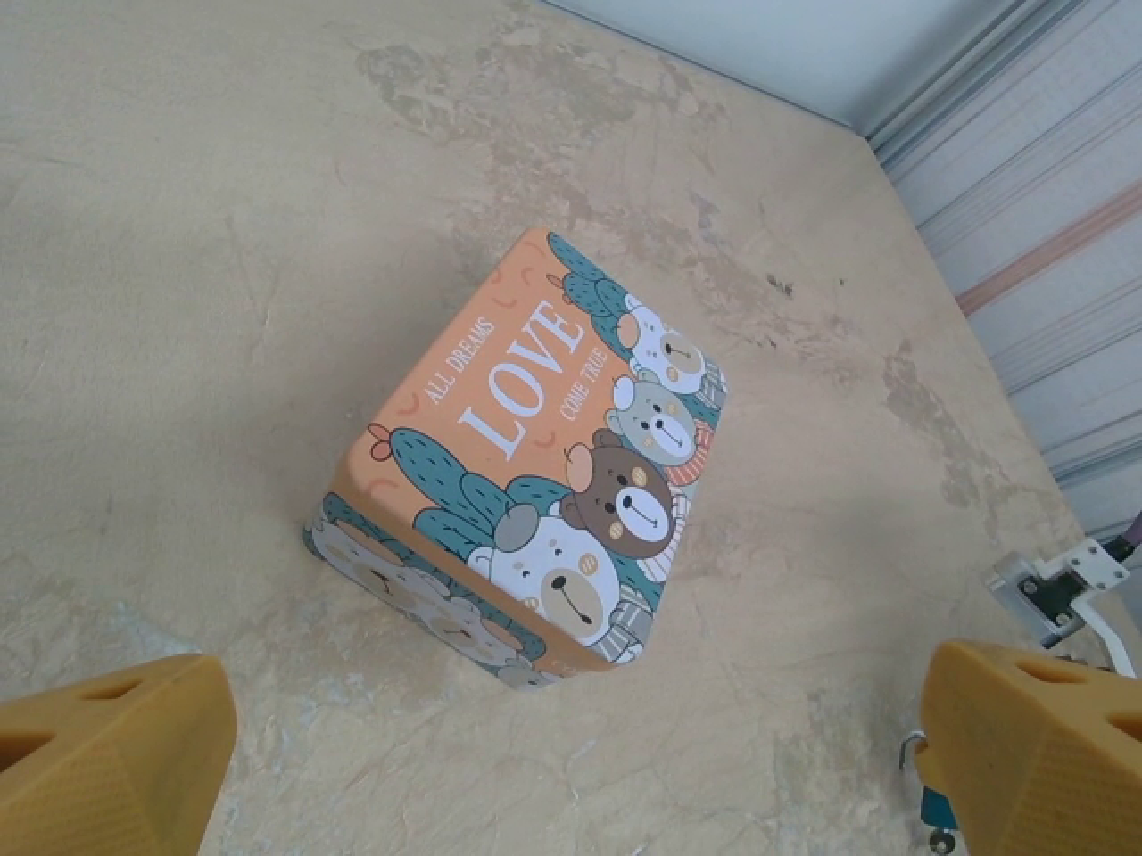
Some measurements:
Operator: need width of the orange box at (509,503)
Use cm.
Robot: approximately 12.7 centimetres
Operator: Quick one: depth of the orange box at (509,503), in cm?
Robot: approximately 25.5 centimetres
